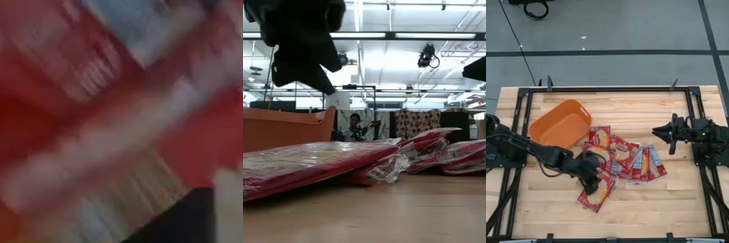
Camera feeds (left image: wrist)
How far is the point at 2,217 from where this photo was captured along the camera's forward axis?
194 mm

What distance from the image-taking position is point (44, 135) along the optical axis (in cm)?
20.1

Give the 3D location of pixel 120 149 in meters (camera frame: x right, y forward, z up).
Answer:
(0.001, 0.202, -0.011)

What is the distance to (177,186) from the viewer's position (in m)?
0.201

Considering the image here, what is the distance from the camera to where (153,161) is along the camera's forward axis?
20.2 cm

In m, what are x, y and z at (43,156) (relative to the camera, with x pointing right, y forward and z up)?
(-0.026, 0.200, -0.012)

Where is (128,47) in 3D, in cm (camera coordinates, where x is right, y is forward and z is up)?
(0.4, 20.9, 2.8)

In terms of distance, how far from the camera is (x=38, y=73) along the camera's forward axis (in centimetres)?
20.2

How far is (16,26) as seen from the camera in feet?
0.661

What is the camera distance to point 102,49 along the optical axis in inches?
8.11

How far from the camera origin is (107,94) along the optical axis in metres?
0.207

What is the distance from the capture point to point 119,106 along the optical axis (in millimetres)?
207
